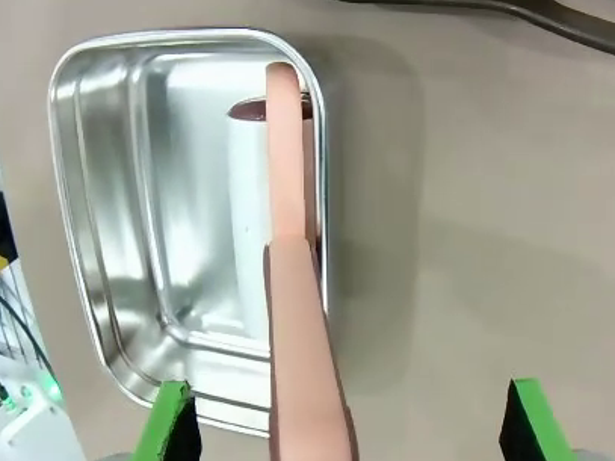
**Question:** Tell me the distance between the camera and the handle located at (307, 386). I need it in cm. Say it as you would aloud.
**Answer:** twelve centimetres

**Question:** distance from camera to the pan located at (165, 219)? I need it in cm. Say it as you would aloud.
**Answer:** twenty-nine centimetres

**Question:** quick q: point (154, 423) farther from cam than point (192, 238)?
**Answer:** no

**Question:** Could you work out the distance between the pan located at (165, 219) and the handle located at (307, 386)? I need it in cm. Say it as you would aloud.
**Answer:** nineteen centimetres

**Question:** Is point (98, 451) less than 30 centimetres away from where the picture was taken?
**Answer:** no

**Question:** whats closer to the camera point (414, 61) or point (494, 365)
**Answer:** point (414, 61)

